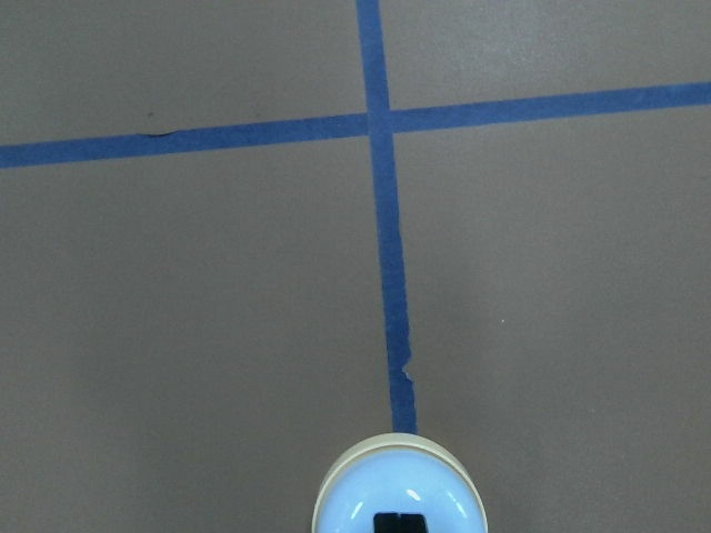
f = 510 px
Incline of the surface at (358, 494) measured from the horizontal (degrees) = 28
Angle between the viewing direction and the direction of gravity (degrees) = 6
